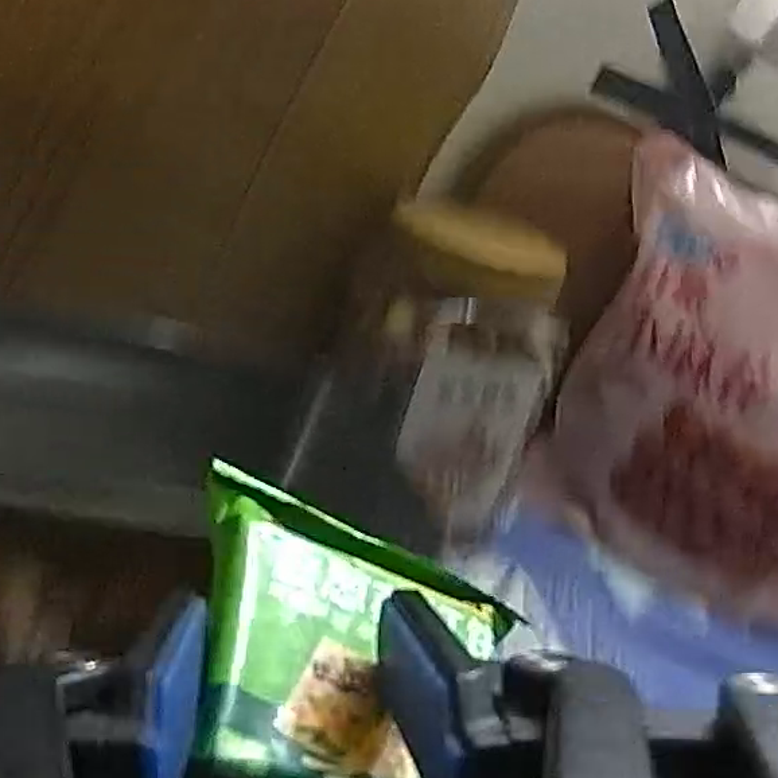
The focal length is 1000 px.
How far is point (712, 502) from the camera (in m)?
0.531
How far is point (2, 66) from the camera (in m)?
0.409
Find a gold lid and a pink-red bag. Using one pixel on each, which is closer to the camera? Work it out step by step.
Gold lid: at (467, 251), depth ≈ 45.1 cm
Pink-red bag: at (766, 353), depth ≈ 50.8 cm
Depths: 45.1 < 50.8
Closer to the camera: gold lid
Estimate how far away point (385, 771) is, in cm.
13.9
